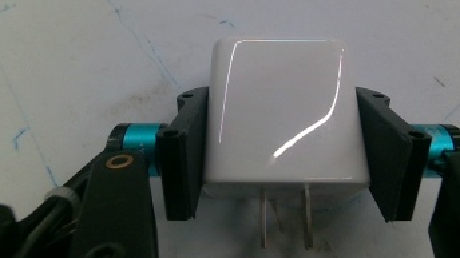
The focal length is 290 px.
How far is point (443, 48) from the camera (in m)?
0.128
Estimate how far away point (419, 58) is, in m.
0.125
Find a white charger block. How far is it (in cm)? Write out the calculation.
Location: (286, 143)
Opposite edges: (207, 118), (359, 118)
Size in the image = 359 - 207 = 152 px
Real size ~ 4.3 cm
Distance = focal length * real size / size in the image = 290 * 4.3 / 152 = 8.2 cm
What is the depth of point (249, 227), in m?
0.095
